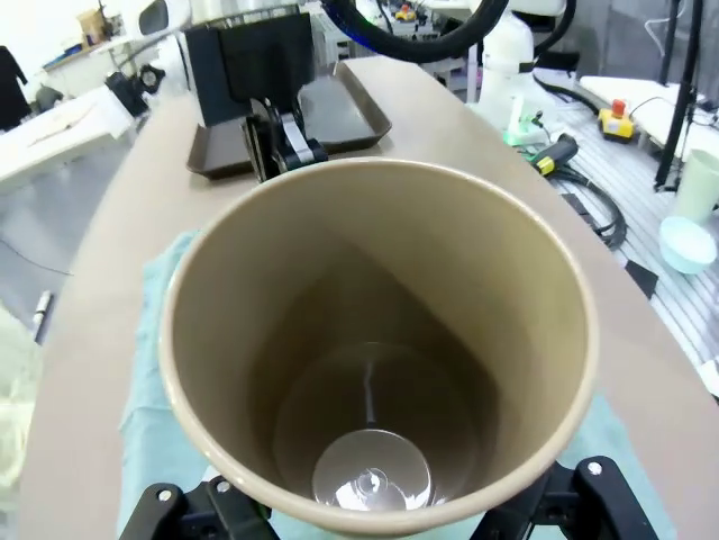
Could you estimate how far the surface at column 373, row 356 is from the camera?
16.7 cm
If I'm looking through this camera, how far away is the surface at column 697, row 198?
50.3 cm
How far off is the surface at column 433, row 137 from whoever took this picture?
55.5 cm
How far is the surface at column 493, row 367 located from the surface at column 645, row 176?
86.9 cm
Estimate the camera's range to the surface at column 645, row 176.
72.2 cm
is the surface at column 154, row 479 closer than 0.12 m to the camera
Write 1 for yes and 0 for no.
0
